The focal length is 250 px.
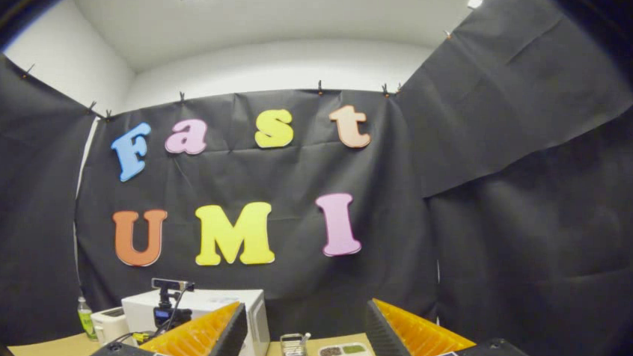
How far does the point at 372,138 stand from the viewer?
1192 millimetres

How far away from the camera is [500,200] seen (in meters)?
0.651

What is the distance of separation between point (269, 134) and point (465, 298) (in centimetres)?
123.0

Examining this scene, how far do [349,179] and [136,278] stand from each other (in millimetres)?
1124

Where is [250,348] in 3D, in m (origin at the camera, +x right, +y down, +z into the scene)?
(-0.160, 0.484, 0.445)

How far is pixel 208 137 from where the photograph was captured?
111.2cm

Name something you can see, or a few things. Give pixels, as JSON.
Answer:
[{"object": "bottle", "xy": [84, 318]}]

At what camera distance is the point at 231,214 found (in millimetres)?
988

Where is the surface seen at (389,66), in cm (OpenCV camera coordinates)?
(65.9, -114.1, 186.8)

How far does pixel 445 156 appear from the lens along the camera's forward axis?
93.2cm

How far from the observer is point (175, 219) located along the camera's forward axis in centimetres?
93.2

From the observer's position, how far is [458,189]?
873 millimetres

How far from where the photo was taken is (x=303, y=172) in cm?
109.8

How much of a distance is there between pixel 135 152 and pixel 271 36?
1724mm

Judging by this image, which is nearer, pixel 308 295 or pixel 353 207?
pixel 308 295

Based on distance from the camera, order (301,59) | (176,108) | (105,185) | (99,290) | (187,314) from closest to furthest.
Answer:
(187,314), (99,290), (105,185), (176,108), (301,59)

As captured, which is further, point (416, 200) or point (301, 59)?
point (301, 59)

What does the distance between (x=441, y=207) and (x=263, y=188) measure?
0.813 metres
